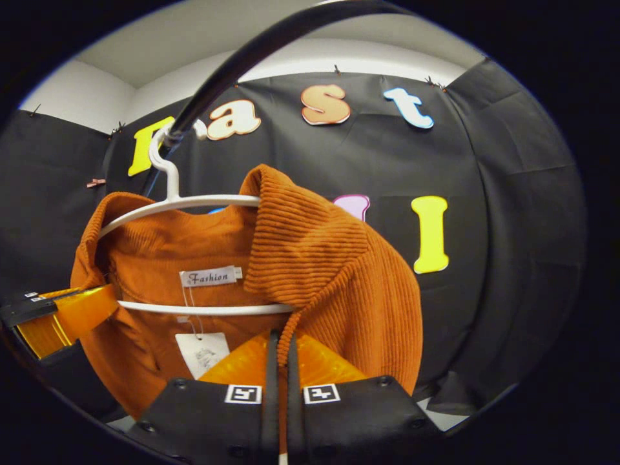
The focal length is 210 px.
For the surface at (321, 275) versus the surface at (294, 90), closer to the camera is the surface at (321, 275).
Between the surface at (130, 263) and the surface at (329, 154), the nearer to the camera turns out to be the surface at (130, 263).
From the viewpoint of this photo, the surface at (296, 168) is 665 mm away.
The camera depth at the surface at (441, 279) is 616 mm.
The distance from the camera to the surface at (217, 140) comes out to 675 mm.
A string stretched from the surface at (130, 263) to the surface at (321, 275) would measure 174 mm.
